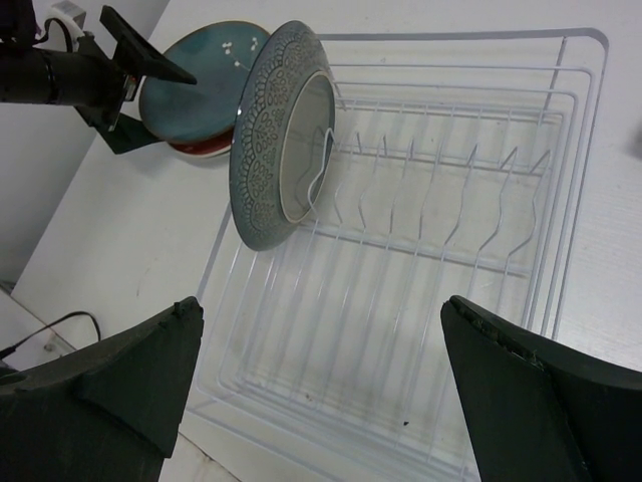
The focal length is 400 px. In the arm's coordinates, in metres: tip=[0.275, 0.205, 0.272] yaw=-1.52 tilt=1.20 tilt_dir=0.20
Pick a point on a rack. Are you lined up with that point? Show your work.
Rack: pixel (451, 191)
Going straight down, the gripper lands at: (427, 350)
Offset right in the picture ≈ 0.043 m
Offset up in the picture ≈ 0.168 m
Picture right, in the arm's axes = (cos(yaw), sin(yaw)) = (cos(-1.52), sin(-1.52)) = (0.051, -0.999)
Picture up, in the arm's axes = (-sin(yaw), cos(yaw)) = (0.999, 0.051)
Move = offset right × picture right + offset up × picture up = 0.043 × (0.051, -0.999) + 0.168 × (0.999, 0.051) = (0.170, -0.034) m
New position = tip + move = (0.275, 0.205) + (0.170, -0.034) = (0.445, 0.171) m
Distance to move = √(0.170² + (-0.034)²) = 0.173 m
Lined up (within 0.02 m)? 0.173 ≥ 0.02, so no
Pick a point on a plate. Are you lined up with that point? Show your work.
Plate: pixel (286, 109)
Going straight down, the gripper lands at: (427, 350)
Offset right in the picture ≈ -0.065 m
Offset up in the picture ≈ 0.175 m
Picture right, in the arm's axes = (cos(yaw), sin(yaw)) = (cos(-1.52), sin(-1.52)) = (0.051, -0.999)
Picture up, in the arm's axes = (-sin(yaw), cos(yaw)) = (0.999, 0.051)
Move = offset right × picture right + offset up × picture up = -0.065 × (0.051, -0.999) + 0.175 × (0.999, 0.051) = (0.172, 0.074) m
New position = tip + move = (0.275, 0.205) + (0.172, 0.074) = (0.447, 0.279) m
Distance to move = √(0.172² + 0.074²) = 0.187 m
Lined up (within 0.02 m)? 0.187 ≥ 0.02, so no
